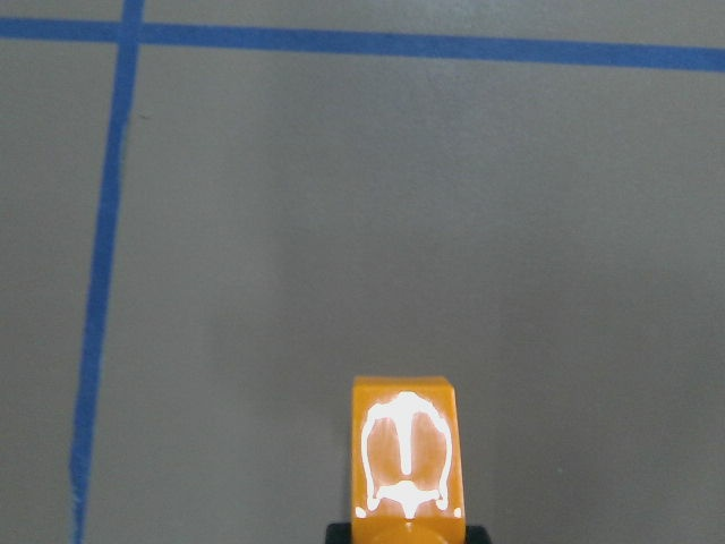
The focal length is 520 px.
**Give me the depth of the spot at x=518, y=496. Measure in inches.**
From where the picture was taken, the spot at x=518, y=496 is about 8.4 in away.

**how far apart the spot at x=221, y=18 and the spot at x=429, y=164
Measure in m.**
The real-world distance between the spot at x=221, y=18 and the spot at x=429, y=164 is approximately 0.120 m.

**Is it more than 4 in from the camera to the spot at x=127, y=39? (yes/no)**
Yes.

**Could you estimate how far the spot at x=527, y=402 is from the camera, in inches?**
From where the picture was taken, the spot at x=527, y=402 is about 8.6 in away.

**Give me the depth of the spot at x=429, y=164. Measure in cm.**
The camera sees the spot at x=429, y=164 at a depth of 23.0 cm.

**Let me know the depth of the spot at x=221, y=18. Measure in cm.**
The spot at x=221, y=18 has a depth from the camera of 24.4 cm.

